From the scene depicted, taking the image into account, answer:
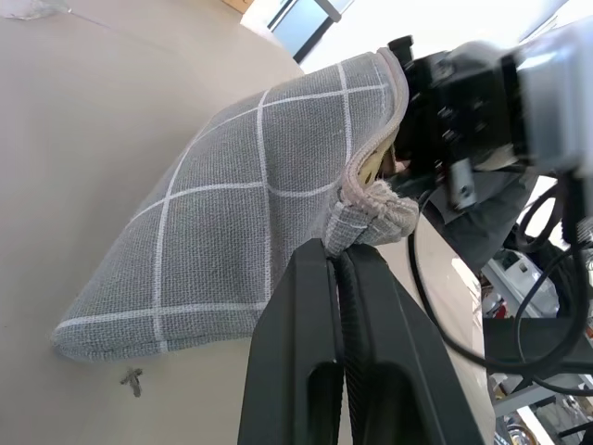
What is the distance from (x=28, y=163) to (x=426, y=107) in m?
0.173

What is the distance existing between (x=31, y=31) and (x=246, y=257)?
182 millimetres

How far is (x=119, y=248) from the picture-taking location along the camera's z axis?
125mm

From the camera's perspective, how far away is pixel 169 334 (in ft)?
0.367

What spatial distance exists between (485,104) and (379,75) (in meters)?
0.056

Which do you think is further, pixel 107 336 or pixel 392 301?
pixel 107 336

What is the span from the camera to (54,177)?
14.3 cm

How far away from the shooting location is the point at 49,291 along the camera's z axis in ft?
0.371

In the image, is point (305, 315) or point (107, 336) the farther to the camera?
point (107, 336)

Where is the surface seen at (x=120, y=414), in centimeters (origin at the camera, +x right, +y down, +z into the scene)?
(-5.1, 5.5, 10.6)

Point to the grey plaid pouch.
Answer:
(258, 212)

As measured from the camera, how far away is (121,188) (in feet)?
0.533

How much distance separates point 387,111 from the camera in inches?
5.56

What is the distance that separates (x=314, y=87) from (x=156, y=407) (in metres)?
0.131

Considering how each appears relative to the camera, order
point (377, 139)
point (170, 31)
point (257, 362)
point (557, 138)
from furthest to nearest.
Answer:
1. point (170, 31)
2. point (557, 138)
3. point (377, 139)
4. point (257, 362)

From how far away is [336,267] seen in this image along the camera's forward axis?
83mm

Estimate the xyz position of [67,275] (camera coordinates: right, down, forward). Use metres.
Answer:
(-0.075, 0.017, 0.119)

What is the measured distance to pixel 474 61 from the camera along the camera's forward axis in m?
0.169
